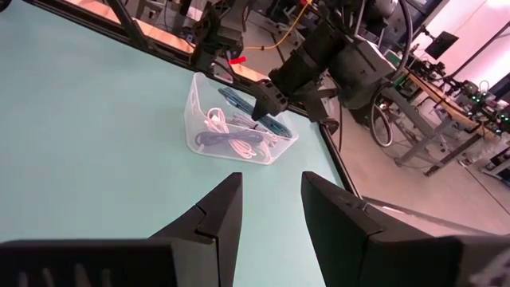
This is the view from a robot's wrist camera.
Is the gap between the fingertips and the container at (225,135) smaller than 140mm? Answer yes or no. No.
